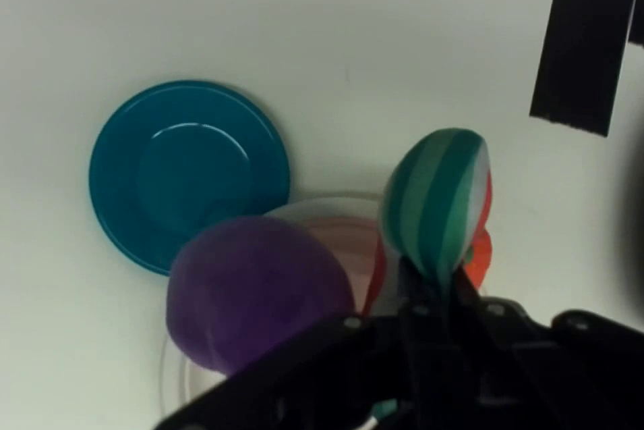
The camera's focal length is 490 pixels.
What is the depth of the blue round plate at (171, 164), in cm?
24.5
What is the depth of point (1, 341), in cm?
25.0
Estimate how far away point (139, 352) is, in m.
0.258
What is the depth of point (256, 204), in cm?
25.9
